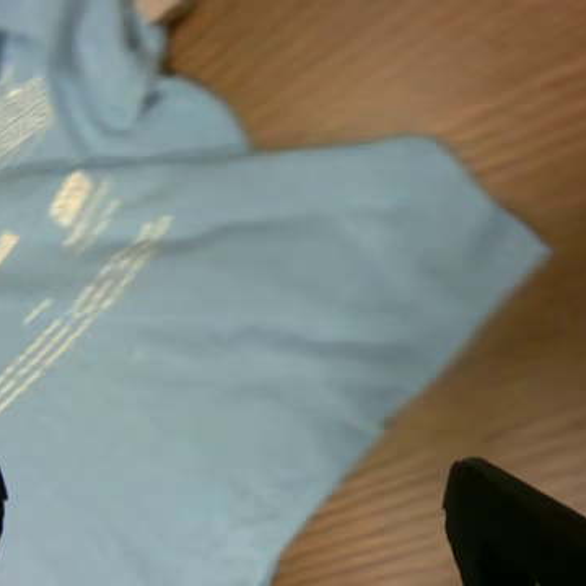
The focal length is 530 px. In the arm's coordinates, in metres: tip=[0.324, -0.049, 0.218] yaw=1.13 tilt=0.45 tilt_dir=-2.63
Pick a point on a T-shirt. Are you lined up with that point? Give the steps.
T-shirt: pixel (165, 293)
Going straight down, the gripper lands at: (370, 287)
Offset right in the image ≈ -0.134 m
Offset up in the image ≈ -0.013 m
Image right, in the arm's axes = (cos(yaw), sin(yaw)) = (cos(1.13), sin(1.13)) = (0.427, 0.904)
Image up, in the arm's axes = (-sin(yaw), cos(yaw)) = (-0.904, 0.427)
Move = offset right · image right + offset up · image up = -0.134 · (0.427, 0.904) + (-0.013) · (-0.904, 0.427) = (-0.045, -0.127) m
Target = tip + move = (0.324, -0.049) + (-0.045, -0.127) = (0.279, -0.176) m
Length of the move = √((-0.045)² + (-0.127)²) = 0.135 m
Lined up (within 0.02 m)? 0.135 ≥ 0.02, so no
